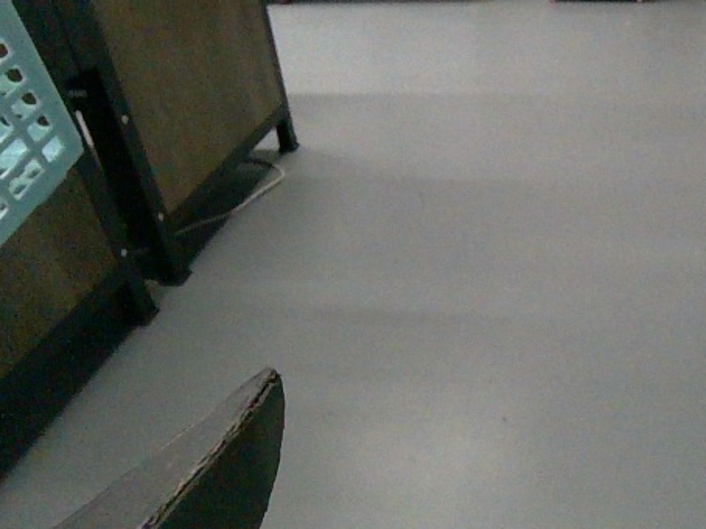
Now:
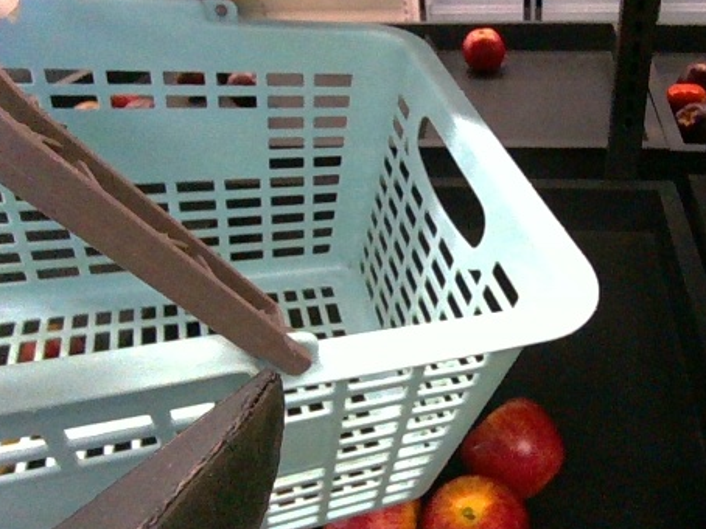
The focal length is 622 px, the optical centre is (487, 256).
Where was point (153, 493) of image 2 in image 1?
on the gripper
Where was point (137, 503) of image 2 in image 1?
on the gripper
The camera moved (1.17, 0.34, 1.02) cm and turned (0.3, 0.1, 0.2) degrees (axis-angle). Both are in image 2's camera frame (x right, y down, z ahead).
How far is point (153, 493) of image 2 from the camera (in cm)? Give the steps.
Match in image 1: it moves with the camera, so can't triangulate
Estimated depth ≈ 7.0 cm
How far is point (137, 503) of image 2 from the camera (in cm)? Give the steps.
Match in image 1: it moves with the camera, so can't triangulate
Estimated depth ≈ 6.9 cm
